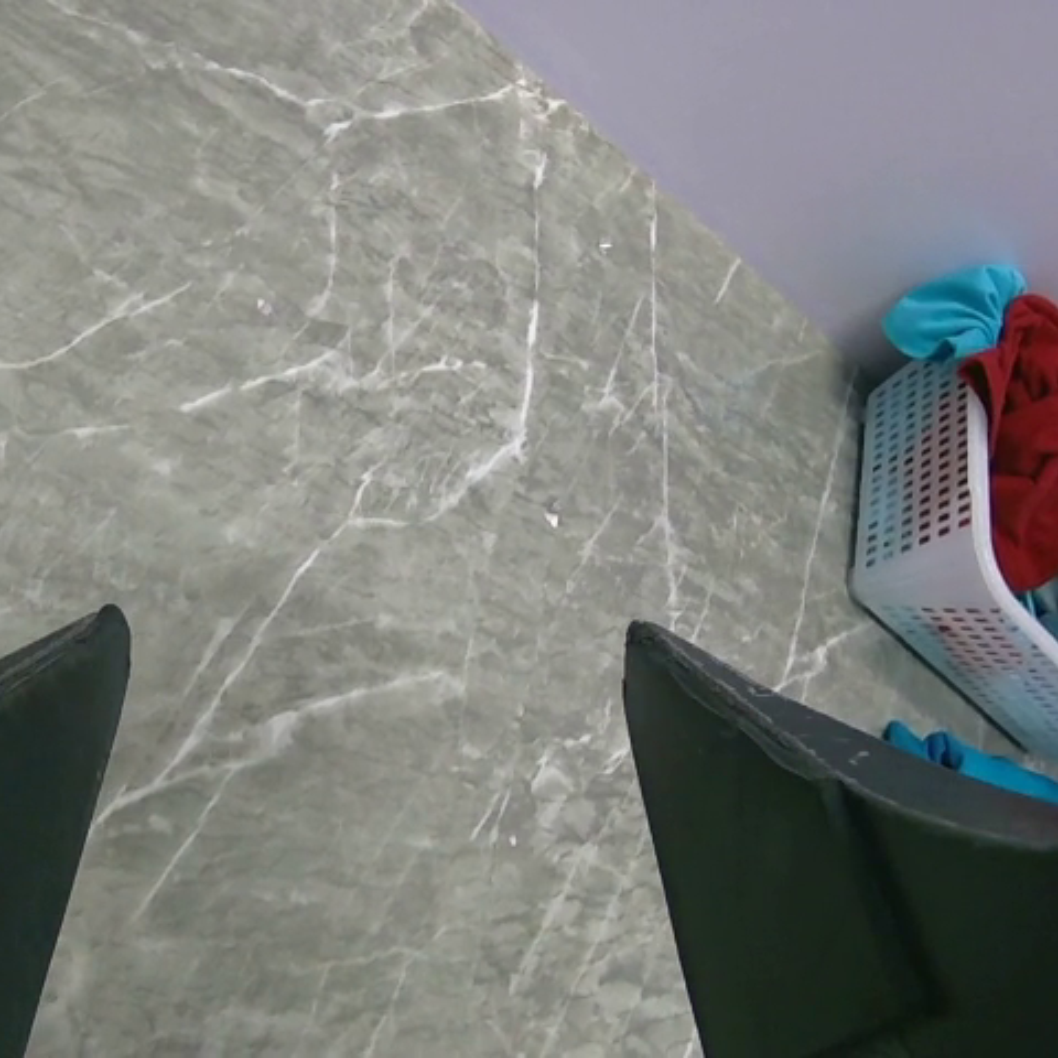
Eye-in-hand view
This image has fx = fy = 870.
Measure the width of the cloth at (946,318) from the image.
8.9 cm.

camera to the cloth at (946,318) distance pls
57.1 cm.

